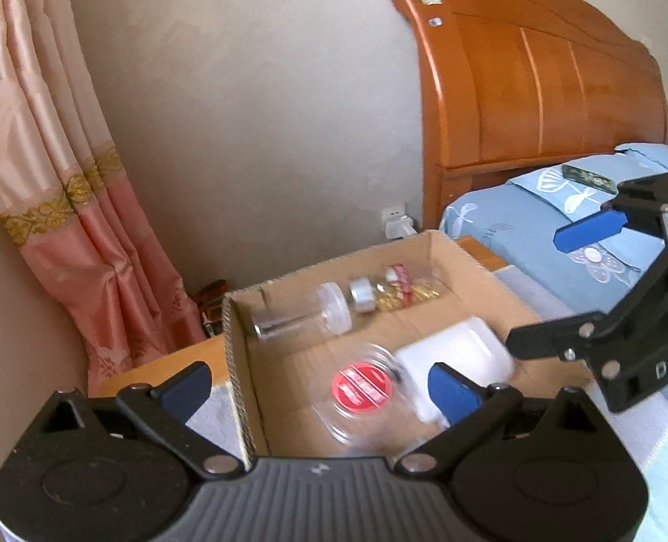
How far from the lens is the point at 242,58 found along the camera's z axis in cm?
64.0

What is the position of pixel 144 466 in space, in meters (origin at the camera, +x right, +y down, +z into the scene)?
(-0.038, 0.039, 0.051)

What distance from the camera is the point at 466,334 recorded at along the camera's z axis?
266 mm

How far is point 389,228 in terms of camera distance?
101.8cm

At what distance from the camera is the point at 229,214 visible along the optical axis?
0.840m

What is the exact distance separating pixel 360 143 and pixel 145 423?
0.881 m

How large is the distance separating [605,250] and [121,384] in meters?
0.911

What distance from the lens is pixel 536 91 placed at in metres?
0.723

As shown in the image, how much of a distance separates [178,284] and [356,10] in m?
0.781

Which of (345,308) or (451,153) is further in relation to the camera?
(451,153)

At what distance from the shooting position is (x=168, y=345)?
2.082 feet

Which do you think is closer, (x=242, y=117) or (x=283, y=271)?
(x=242, y=117)

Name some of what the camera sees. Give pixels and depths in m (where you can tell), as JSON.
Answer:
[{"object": "red-lidded jar", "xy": [362, 391], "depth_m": 0.241}, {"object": "capsule bottle", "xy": [389, 291], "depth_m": 0.353}, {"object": "clear empty jar", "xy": [301, 318]}, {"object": "white container", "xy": [457, 359]}, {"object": "cardboard box", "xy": [240, 366], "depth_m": 0.275}]

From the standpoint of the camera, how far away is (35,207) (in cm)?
34.4

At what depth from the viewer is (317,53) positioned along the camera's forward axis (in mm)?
686

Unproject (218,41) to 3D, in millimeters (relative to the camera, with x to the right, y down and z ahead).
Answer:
(-251, -521, 598)

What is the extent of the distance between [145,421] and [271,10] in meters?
0.829

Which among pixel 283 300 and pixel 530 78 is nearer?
pixel 283 300
